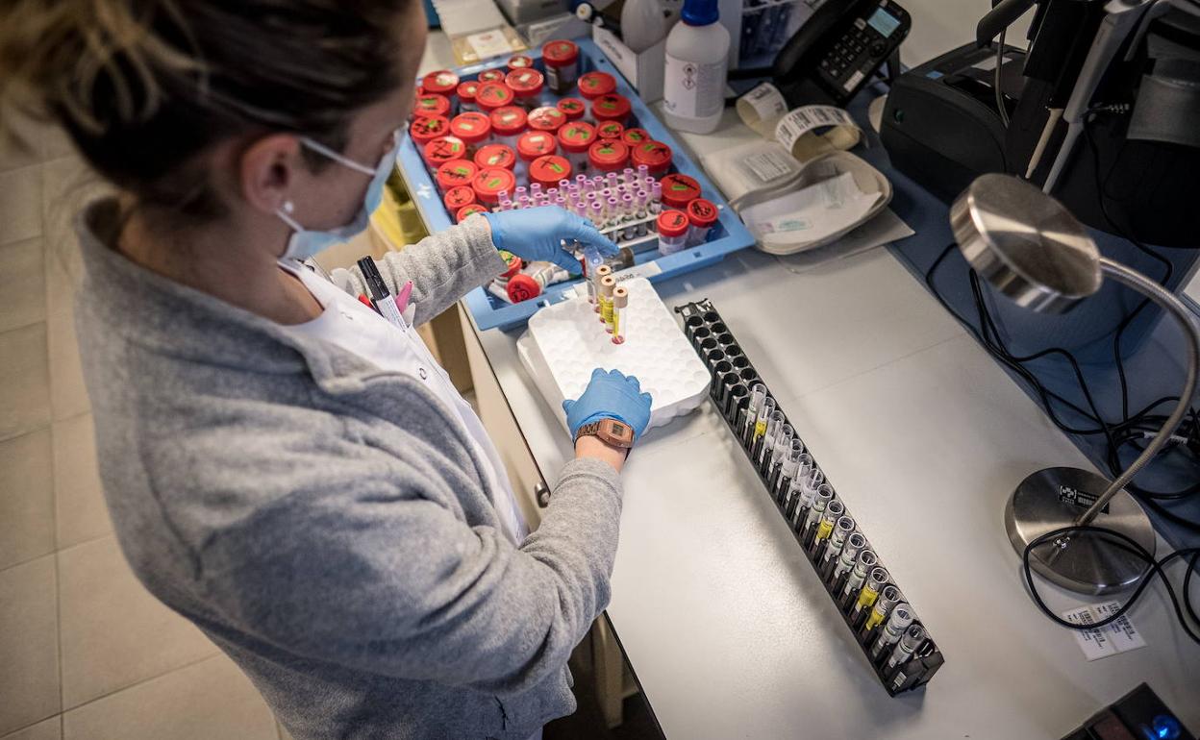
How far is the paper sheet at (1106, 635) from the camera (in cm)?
85.0
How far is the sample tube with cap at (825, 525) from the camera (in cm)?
88.1
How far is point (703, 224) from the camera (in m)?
1.298
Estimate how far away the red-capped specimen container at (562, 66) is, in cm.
160.4
